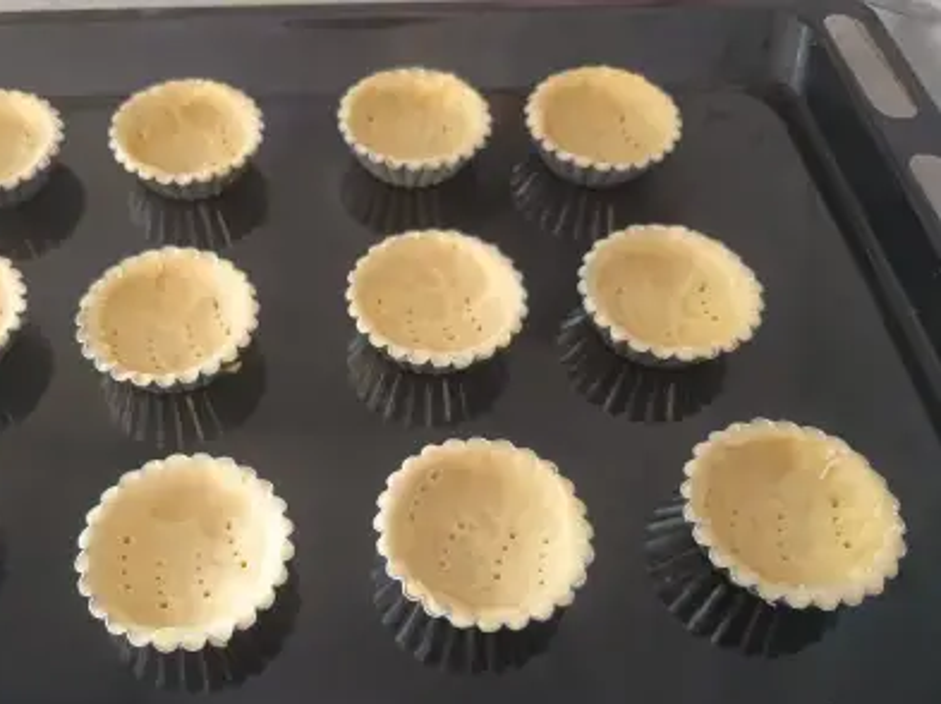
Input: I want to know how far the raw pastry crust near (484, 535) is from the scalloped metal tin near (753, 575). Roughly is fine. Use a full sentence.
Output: The segment joining the raw pastry crust near (484, 535) and the scalloped metal tin near (753, 575) has a length of 3 inches.
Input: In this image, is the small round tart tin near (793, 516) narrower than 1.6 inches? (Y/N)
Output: N
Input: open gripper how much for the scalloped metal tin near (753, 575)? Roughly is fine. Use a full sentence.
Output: The scalloped metal tin near (753, 575) is roughly 3 inches across.
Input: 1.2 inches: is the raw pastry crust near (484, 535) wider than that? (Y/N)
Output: Y
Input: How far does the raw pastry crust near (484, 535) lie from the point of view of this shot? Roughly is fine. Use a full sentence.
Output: Along the camera's viewing axis, the raw pastry crust near (484, 535) is 24 inches out.
